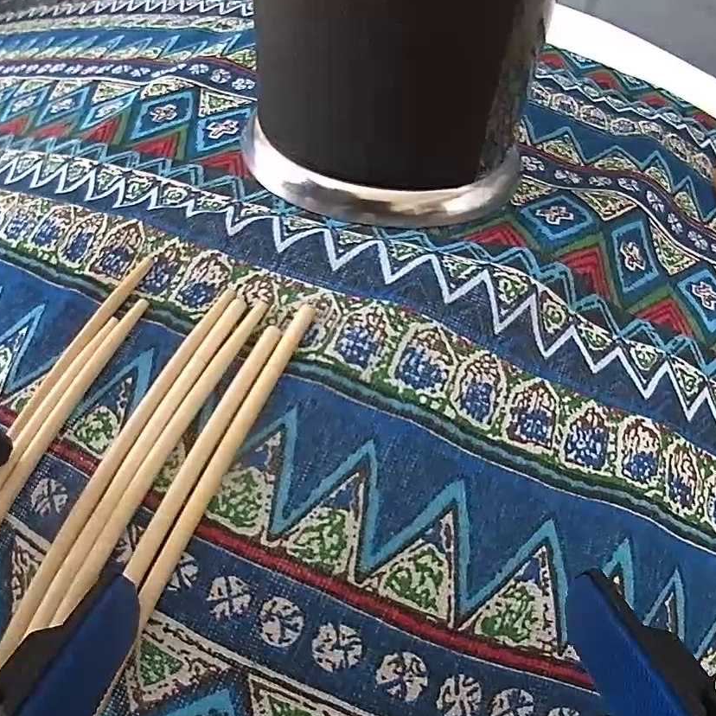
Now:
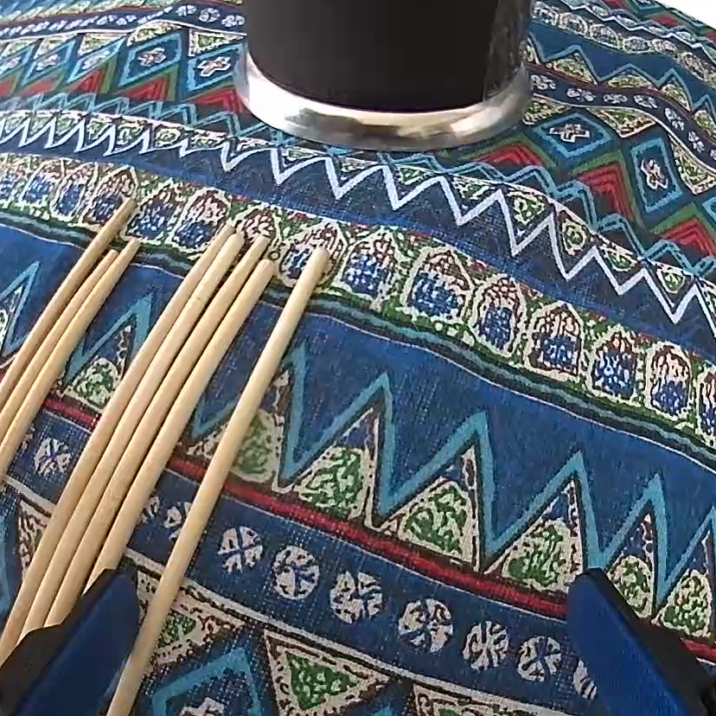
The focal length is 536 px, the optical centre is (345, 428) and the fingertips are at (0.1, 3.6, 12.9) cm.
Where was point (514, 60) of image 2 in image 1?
[507, 142]
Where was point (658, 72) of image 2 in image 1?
[642, 154]
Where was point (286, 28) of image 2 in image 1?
[295, 95]
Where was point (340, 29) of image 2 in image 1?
[347, 103]
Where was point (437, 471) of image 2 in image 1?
[416, 534]
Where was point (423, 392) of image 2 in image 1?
[406, 460]
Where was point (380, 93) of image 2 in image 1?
[379, 169]
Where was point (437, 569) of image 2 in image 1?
[414, 624]
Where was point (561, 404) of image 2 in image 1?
[535, 475]
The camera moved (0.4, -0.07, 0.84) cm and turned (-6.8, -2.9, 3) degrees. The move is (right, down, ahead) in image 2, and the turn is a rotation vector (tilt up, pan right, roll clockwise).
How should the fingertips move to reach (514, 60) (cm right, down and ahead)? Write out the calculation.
In image 1: (507, 142)
Lens distortion: too large to triangulate
Depth ≈ 14.9 cm
Right of the camera ≈ 5.9 cm
Down from the camera ≈ -13.0 cm
From the fingertips = (right, down, depth) − fingertips = (5.9, -13.0, 14.9) − (0.1, 3.6, 12.9) = (5.8, -16.6, 2.0) cm
Would closing now pinch that exact spot? no
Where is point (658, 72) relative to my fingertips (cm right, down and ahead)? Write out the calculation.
In image 1: (642, 154)
Lens distortion: too large to triangulate
Depth ≈ 18.0 cm
Right of the camera ≈ 15.0 cm
Down from the camera ≈ -17.0 cm
From the fingertips = (right, down, depth) − fingertips = (15.0, -17.0, 18.0) − (0.1, 3.6, 12.9) = (14.9, -20.6, 5.1) cm
Would closing now pinch that exact spot? no
